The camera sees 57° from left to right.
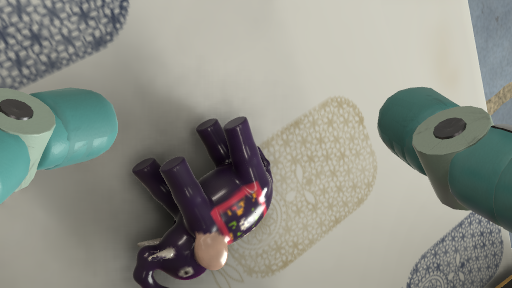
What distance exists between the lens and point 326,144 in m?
0.26

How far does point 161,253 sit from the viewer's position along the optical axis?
19.5 centimetres

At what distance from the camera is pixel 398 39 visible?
274mm

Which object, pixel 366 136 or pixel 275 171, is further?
pixel 366 136

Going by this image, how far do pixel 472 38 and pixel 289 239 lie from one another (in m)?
0.18

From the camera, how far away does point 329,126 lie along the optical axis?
260mm

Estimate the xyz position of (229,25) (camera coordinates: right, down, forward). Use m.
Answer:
(-0.012, -0.054, 0.217)

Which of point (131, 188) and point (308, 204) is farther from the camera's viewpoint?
point (308, 204)

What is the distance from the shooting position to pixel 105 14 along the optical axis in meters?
0.19

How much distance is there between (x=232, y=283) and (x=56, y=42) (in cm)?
14.4

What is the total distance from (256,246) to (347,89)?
99 mm

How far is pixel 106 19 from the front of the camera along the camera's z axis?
7.45 inches

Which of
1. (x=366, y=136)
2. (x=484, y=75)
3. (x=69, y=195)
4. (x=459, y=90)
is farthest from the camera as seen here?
(x=484, y=75)

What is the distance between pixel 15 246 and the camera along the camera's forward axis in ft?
0.61

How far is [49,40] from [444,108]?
145 millimetres

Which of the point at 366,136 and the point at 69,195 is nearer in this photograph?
the point at 69,195

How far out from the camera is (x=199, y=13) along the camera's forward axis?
0.21 m

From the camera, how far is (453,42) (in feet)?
0.98

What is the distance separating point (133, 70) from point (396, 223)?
0.20 m

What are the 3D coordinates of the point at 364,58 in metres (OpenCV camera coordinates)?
(0.060, -0.048, 0.264)

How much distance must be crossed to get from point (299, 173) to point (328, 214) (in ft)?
0.11

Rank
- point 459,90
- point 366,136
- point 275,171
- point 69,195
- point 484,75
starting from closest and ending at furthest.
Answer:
point 69,195, point 275,171, point 366,136, point 459,90, point 484,75

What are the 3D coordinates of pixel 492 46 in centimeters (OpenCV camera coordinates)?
(75.8, -31.3, 151.6)
